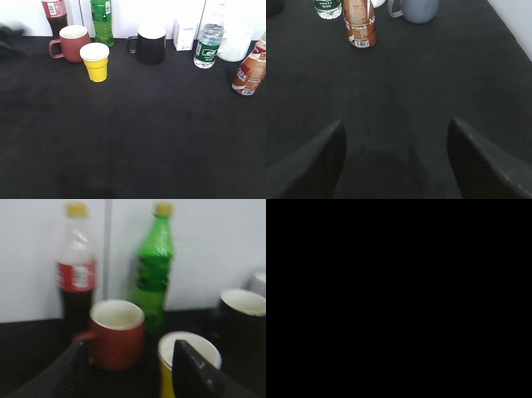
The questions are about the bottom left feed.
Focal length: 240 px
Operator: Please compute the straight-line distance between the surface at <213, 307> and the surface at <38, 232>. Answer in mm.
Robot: ~379 mm
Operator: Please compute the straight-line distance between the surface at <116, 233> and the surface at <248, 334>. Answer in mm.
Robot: ~266 mm
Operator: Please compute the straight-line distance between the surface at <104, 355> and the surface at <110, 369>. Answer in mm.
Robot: ~26 mm
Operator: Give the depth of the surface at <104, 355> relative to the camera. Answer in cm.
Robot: ~34.0 cm
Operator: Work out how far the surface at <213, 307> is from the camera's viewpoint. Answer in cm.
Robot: ~53.0 cm
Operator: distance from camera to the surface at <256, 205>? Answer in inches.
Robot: ~17.3 in
